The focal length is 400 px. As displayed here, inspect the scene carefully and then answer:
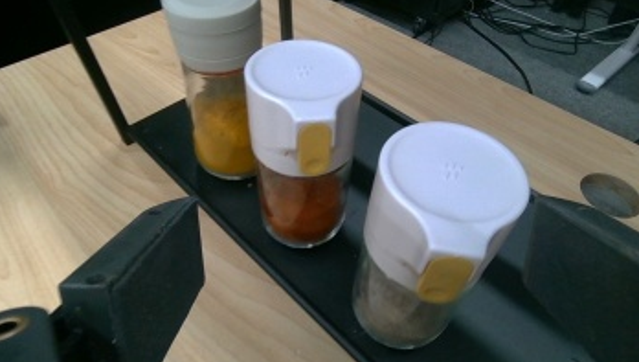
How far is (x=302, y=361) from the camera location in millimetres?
244

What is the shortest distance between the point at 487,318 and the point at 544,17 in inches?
80.24

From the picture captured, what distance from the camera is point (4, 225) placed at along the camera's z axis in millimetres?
307

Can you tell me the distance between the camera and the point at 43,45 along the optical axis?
1.082m

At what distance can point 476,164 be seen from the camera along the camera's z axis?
16.0cm

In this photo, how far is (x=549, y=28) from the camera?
5.811 feet

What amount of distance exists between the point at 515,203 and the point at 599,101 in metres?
1.636

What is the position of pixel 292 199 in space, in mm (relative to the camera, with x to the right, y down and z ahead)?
(-16, 11, 235)

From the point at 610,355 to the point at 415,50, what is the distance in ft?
1.502

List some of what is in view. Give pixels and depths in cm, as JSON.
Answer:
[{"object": "pale spice jar", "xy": [436, 234], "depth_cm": 13.7}]

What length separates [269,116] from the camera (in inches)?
7.53

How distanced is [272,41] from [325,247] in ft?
1.005

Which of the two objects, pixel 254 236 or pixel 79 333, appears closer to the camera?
pixel 79 333

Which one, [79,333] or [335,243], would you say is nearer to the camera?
[79,333]

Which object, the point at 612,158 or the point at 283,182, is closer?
the point at 283,182

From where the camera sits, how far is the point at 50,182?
336 mm

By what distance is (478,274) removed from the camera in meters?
0.148

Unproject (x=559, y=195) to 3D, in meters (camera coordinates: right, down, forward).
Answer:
(0.206, 0.013, 0.338)
